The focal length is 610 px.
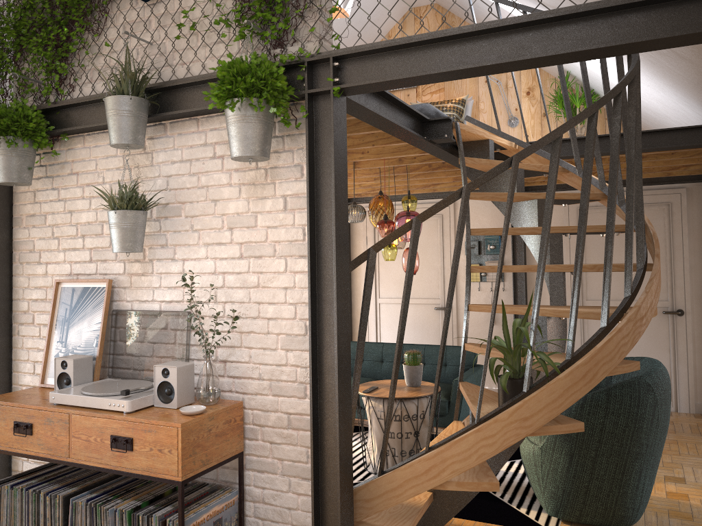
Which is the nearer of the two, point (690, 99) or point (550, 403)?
point (550, 403)

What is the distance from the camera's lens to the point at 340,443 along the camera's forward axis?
256 centimetres

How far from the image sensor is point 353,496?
8.72ft

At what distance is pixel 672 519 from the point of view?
12.1ft

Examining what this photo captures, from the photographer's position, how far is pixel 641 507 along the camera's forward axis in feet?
11.6

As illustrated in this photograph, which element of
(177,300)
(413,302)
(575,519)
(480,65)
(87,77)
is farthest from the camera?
(413,302)

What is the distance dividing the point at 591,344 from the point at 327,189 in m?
1.38

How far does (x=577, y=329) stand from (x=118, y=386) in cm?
521

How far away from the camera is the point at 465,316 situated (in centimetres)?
363

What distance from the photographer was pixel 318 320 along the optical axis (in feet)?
8.77

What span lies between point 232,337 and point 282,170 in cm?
84

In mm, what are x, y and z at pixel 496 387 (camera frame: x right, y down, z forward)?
(1691, 1751, 7049)

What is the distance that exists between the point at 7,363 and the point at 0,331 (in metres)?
0.19

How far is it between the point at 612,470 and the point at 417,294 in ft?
13.5

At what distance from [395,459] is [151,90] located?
3.08 metres

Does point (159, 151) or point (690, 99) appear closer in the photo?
point (159, 151)

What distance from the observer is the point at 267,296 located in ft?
9.31

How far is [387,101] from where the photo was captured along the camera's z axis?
3.35 meters

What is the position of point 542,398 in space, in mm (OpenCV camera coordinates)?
(816, 687, 2588)

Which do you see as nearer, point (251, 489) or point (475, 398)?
point (251, 489)

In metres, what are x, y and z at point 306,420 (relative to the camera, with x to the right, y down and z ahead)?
(-0.20, 0.82, 2.73)

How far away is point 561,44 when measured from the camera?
7.43 ft

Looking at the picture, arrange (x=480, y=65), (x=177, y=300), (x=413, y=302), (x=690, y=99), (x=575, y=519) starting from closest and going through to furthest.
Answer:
(x=480, y=65) → (x=177, y=300) → (x=575, y=519) → (x=690, y=99) → (x=413, y=302)
